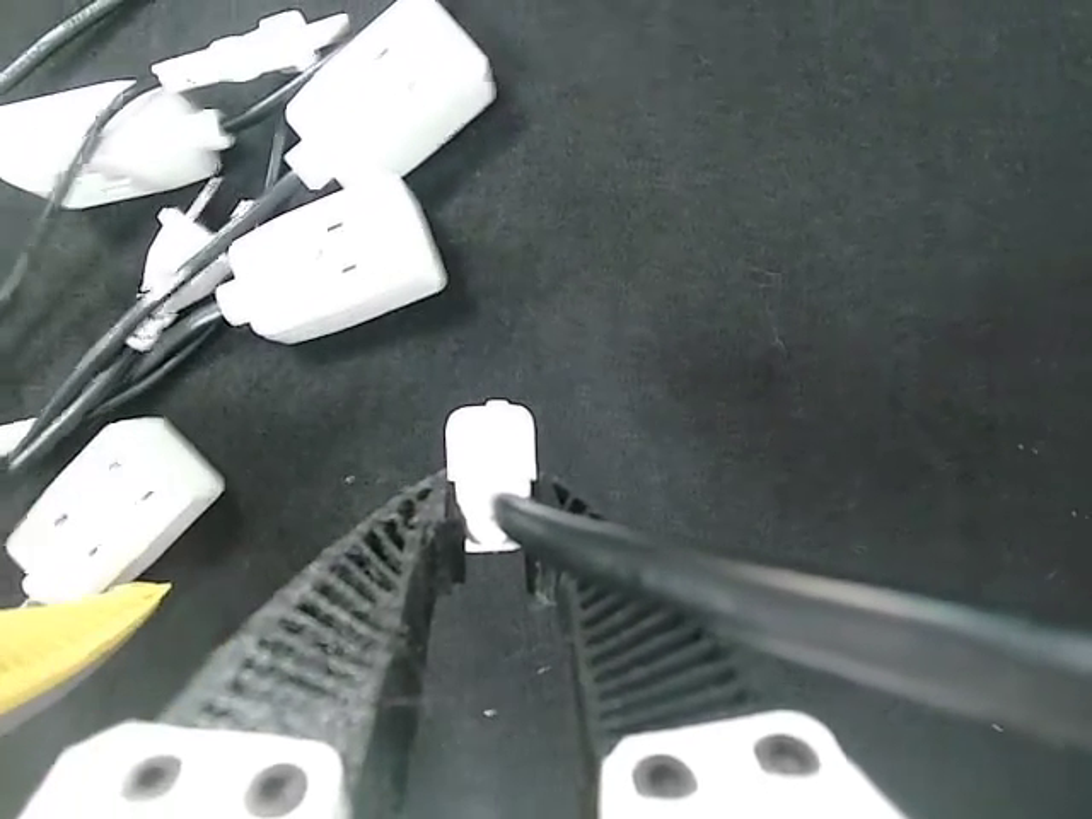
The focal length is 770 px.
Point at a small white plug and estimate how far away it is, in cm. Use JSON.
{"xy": [492, 458], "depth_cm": 13.2}
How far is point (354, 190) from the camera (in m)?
0.201
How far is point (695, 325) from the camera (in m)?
0.202
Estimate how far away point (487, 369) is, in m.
0.209
